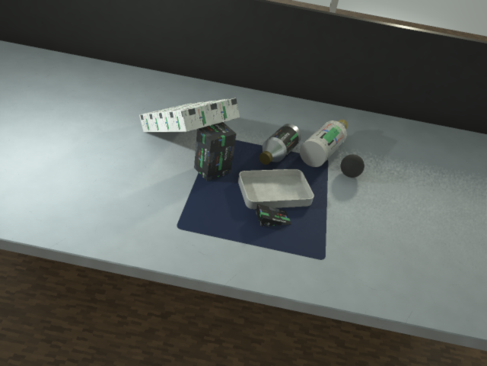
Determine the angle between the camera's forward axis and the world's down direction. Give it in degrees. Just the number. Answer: 52
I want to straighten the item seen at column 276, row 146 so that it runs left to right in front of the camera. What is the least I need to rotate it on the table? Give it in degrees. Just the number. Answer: 59
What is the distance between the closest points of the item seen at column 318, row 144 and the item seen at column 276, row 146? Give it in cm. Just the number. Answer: 1.9
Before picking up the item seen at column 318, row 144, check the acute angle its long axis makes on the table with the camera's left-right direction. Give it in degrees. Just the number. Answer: 57
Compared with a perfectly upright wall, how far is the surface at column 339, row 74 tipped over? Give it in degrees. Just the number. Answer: 0
